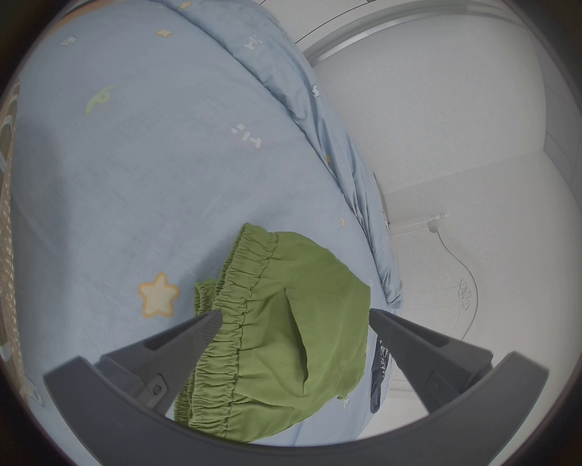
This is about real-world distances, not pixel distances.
[request] Compute the norm of the vector from the spot at 319,193 to the spot at 425,271.
[reply] About 1251 mm
[request] Report the point-to-point distance between the spot at 392,187 and the spot at 205,223.
[reply] About 1955 mm
[request] how far away is the spot at 384,314 from the camera in this shot
[reply] About 78 mm
[request] Tell me the distance from the viewpoint to the spot at 392,187.
[reply] About 1558 mm
[request] Any idea how far the spot at 384,314 is from the spot at 269,248?
[reply] About 97 mm
